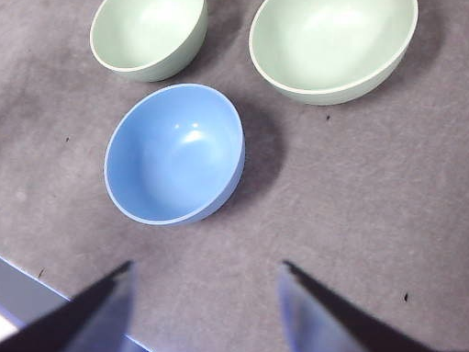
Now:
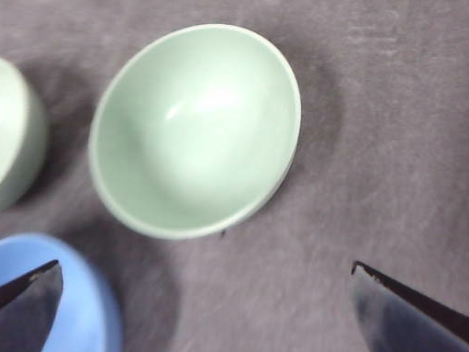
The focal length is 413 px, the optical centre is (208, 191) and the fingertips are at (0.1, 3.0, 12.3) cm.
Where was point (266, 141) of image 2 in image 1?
[378, 54]
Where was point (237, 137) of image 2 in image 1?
[354, 52]
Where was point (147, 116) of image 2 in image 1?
[290, 24]
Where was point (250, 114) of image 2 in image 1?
[368, 36]
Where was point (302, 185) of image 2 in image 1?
[398, 91]
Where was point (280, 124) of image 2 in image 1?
[393, 42]
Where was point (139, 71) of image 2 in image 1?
out of view
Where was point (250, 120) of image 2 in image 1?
[367, 40]
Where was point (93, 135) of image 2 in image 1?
[251, 27]
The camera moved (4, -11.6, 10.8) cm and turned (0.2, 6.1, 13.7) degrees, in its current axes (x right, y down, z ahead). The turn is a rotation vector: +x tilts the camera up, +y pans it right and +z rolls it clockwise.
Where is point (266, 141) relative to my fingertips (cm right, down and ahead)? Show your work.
Match in image 1: (378, 54)
Lens distortion: small
With the camera's turn undone = (378, 54) rotated by (-0.2, -6.1, -13.7) degrees = (294, 30)
Shift in y = 30 - 141 = -111 px
Pixels from centre = 30 - 191 = -161 px
Depth = (focal length * move down - pixels from centre * move ahead) / shift = (413 * (-11.6) - (-161) * 10.8) / (-111) = (-4790.8 - (-1738.8)) / (-111) = -3052 / (-111) = 27.5 cm
Right of the camera = (x - centre x) * depth / focal length = (266 - 208) * 27.5 / 413 = 3.9 cm
Down from the camera = (y - centre y) * depth / focal length = (141 - 191) * 27.5 / 413 = -3.3 cm
Offset = (right, down, depth) - fingertips = (3.9, -3.3, 27.5) - (0.1, 3.0, 12.3) = (3.8, -6.3, 15.2) cm
Is that point where the fingertips would close? no
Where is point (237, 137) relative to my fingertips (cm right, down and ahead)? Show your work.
Match in image 1: (354, 52)
Lens distortion: small
With the camera's turn undone = (354, 52) rotated by (-0.2, -6.1, -13.7) degrees = (271, 33)
Shift in y = 33 - 137 = -104 px
Pixels from centre = 33 - 191 = -158 px
Depth = (focal length * move down - pixels from centre * move ahead) / shift = (413 * (-11.6) - (-158) * 10.8) / (-104) = (-4790.8 - (-1706.4)) / (-104) = -3084.4 / (-104) = 29.7 cm
Right of the camera = (x - centre x) * depth / focal length = (237 - 208) * 29.7 / 413 = 2.1 cm
Down from the camera = (y - centre y) * depth / focal length = (137 - 191) * 29.7 / 413 = -3.9 cm
Offset = (right, down, depth) - fingertips = (2.1, -3.9, 29.7) - (0.1, 3.0, 12.3) = (2.0, -6.9, 17.4) cm
Is that point where the fingertips would close? no
